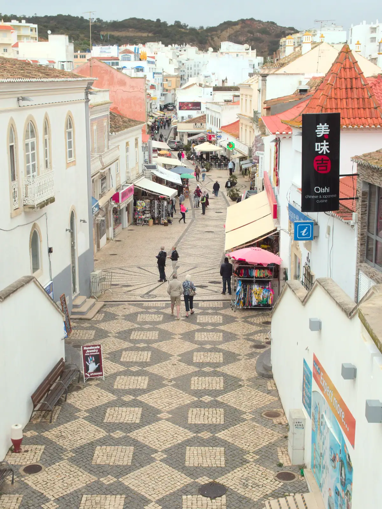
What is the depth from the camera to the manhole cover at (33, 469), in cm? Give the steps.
Edges: (22, 470), (42, 467)
Real size parallel to the image plane ≈ 33.1 cm
Size in the image = √((42 − 22)² + (470 − 467)²) = 20 px
Focal length ≈ 650 px
Distance = focal length × real size / size in the image = 650 × 33.1 / 20 = 1075.8 cm
